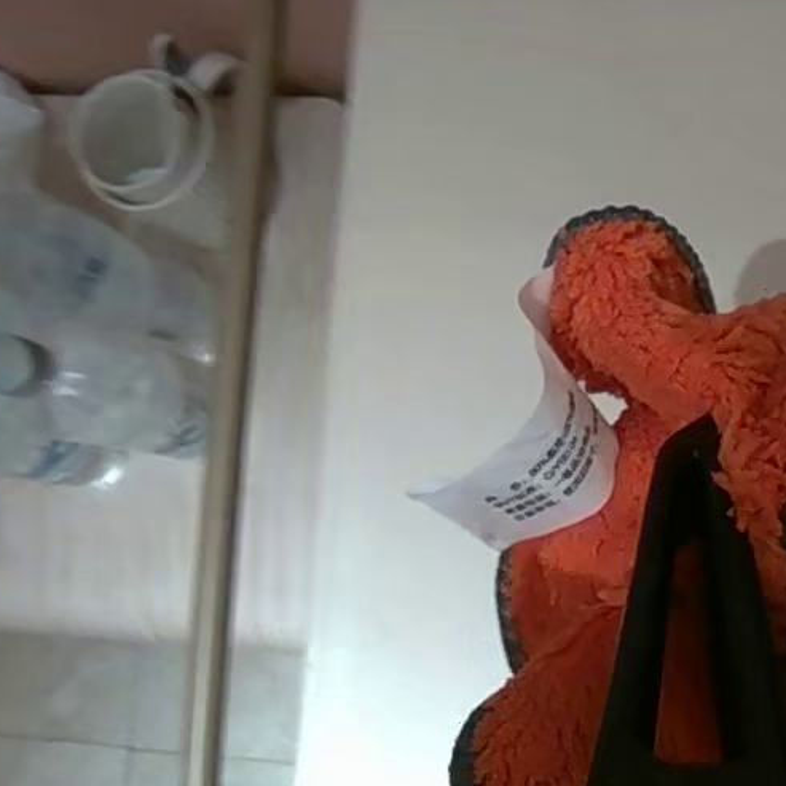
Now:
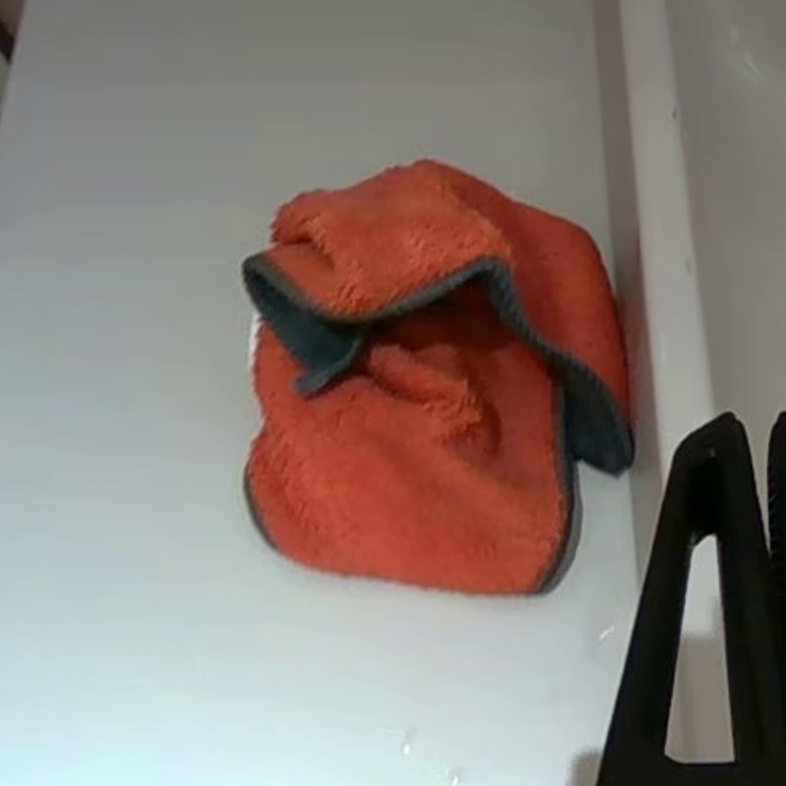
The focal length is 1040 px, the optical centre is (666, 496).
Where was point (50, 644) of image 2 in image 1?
[449, 683]
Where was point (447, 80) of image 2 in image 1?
out of view
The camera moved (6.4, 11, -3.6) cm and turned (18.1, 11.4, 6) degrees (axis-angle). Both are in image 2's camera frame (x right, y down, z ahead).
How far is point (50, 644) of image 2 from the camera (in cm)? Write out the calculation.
Same point in image 1: (449, 683)
Lens distortion: small
Corrected for the turn = (449, 683) rotated by (-18.1, -11.4, -6) degrees = (220, 1124)
Disparity in y = 1124 - 644 = 480 px
Pixels from centre = 1124 - 496 = 628 px
Depth = (focal length · move down - pixels from centre · move ahead) / disparity = (1040 · 11 - 628 · (-3.6)) / 480 = (11440 - (-2260.8)) / 480 = 13700.8 / 480 = 28.5 cm
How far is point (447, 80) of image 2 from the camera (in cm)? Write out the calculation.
Same point in image 1: out of view, so can't triangulate
Depth by eye ≈ 38.0 cm
